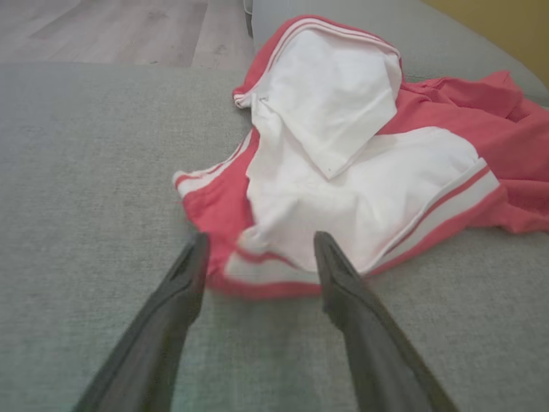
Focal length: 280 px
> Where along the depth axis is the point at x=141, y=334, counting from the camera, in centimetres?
6.2 centimetres.
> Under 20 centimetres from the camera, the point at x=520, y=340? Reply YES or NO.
YES.
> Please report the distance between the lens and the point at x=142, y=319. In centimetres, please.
6.6 centimetres.
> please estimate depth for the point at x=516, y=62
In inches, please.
24.2 inches.
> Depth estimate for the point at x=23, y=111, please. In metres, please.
0.198 metres.
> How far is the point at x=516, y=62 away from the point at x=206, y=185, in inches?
31.2 inches.
